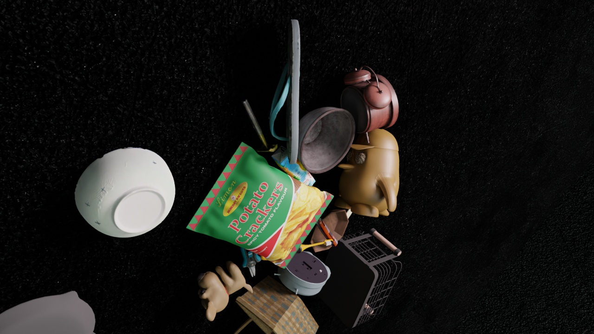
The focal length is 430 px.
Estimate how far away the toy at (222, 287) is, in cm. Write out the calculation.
Endpoints: (205, 316), (251, 286)
Physical size ~ 11.7 cm
Size in the image = sqrt((251 - 205)**2 + (316 - 286)**2) = 55 px
Depth = focal length * physical size / size in the image = 430 * 11.7 / 55 = 91.5 cm
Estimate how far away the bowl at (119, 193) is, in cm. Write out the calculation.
Endpoints: (74, 192), (175, 192)
Physical size ~ 16.0 cm
Size in the image = 175 - 74 = 101 px
Depth = focal length * physical size / size in the image = 430 * 16.0 / 101 = 68.1 cm
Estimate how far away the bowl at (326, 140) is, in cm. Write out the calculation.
Endpoints: (325, 107), (325, 172)
Physical size ~ 13.5 cm
Size in the image = 172 - 107 = 65 px
Depth = focal length * physical size / size in the image = 430 * 13.5 / 65 = 89.3 cm
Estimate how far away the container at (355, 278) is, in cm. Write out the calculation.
Endpoints: (388, 240), (331, 309)
Physical size ~ 25.3 cm
Size in the image = sqrt((388 - 331)**2 + (309 - 240)**2) = 89 px
Depth = focal length * physical size / size in the image = 430 * 25.3 / 89 = 122.2 cm
